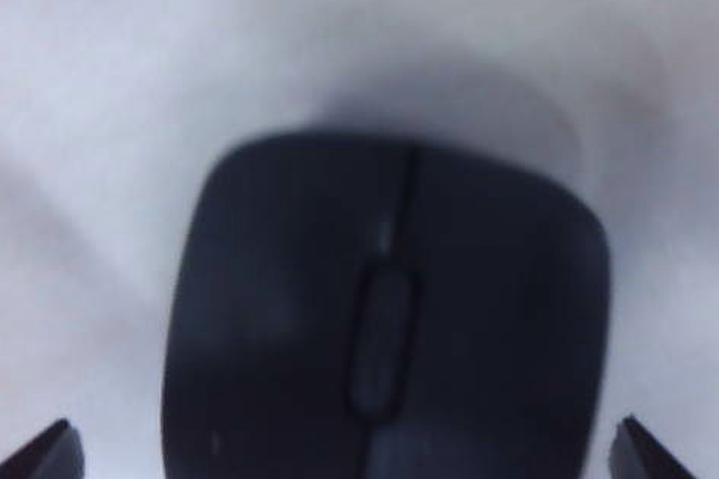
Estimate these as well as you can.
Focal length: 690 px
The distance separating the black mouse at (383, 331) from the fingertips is 1.6 centimeters.
